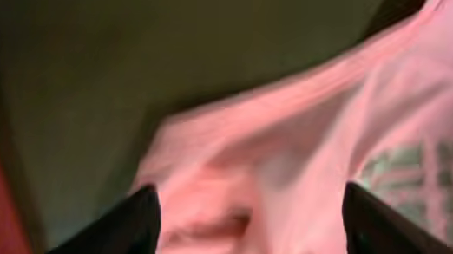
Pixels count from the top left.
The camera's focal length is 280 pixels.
How much farther forward along the gripper's axis is the pink cloth at pixel (x=402, y=119) than the fingertips (m)? Tell me briefly.
0.125 meters forward.

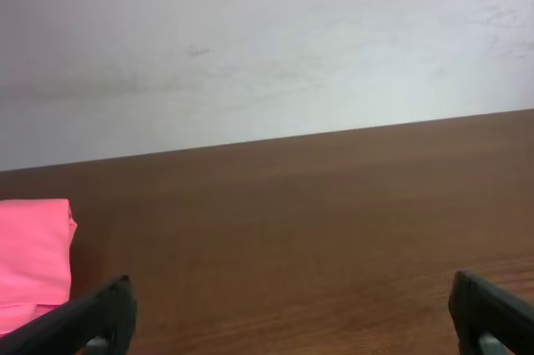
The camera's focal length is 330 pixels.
How much farther forward along the gripper's axis is the pink cloth at pixel (x=23, y=228) than the fingertips (m)? Tell me briefly.
0.194 meters forward.

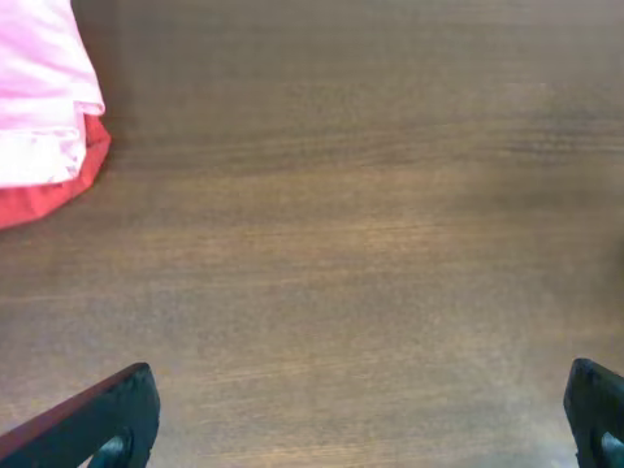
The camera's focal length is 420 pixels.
How much farther forward along the gripper's axis is the pink cloth at pixel (x=24, y=92) than the fingertips (m)? Tell me briefly.
0.258 meters forward.

